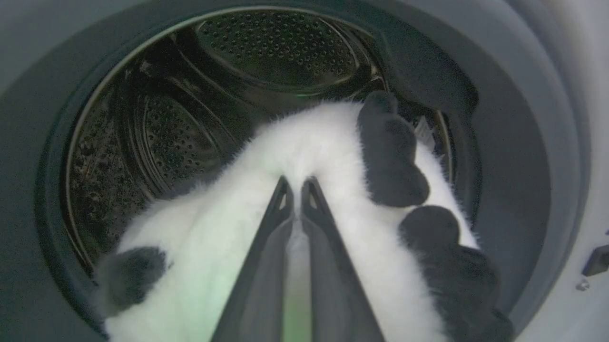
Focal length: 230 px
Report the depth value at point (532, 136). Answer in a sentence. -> Relative to the camera, point (532, 136) sits at a depth of 10.1 centimeters.
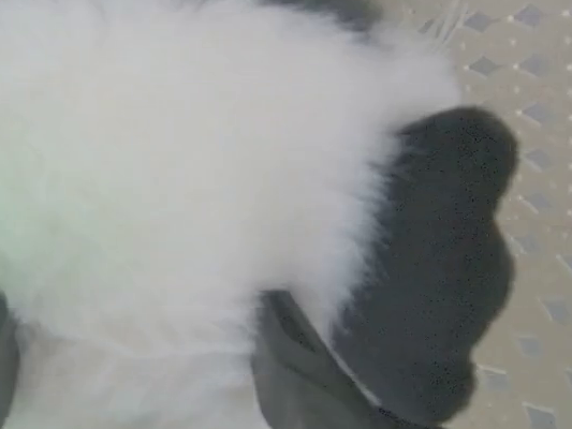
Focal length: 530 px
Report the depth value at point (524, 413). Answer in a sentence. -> Relative to the camera, point (524, 413) sits at a depth of 14.4 centimeters.
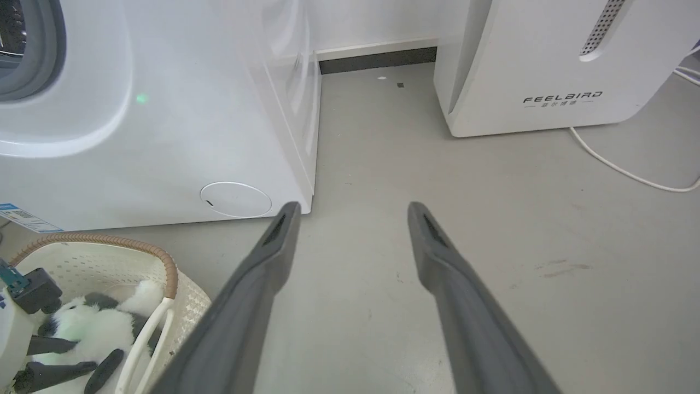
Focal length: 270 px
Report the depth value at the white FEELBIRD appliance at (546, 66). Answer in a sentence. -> Relative to the camera, the white FEELBIRD appliance at (546, 66) sits at a depth of 43.3 centimeters.
